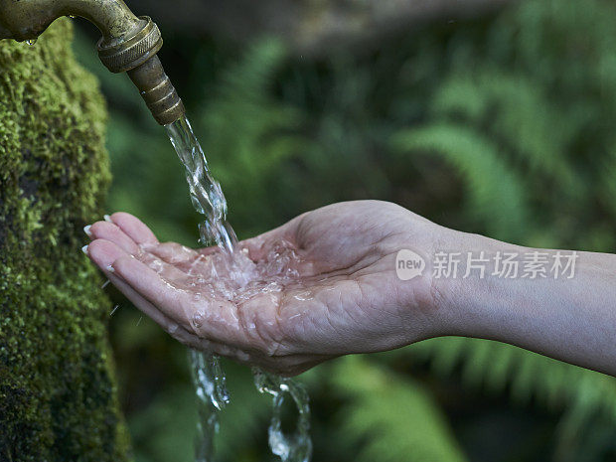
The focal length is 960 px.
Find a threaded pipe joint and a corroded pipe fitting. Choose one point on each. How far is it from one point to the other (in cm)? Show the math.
Threaded pipe joint: at (131, 49), depth ≈ 48.0 cm
Corroded pipe fitting: at (145, 71), depth ≈ 49.0 cm
Offset across the image ≈ 1.1 cm
Depth offset = 49.0 − 48.0 = 1.0 cm
Straight-line distance = √(offset across the image² + depth offset²) = √(1.1² + 1.0²) = 1.5 cm
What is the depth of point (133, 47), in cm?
48.0
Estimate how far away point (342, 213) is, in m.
0.566
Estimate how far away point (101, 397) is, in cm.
56.7
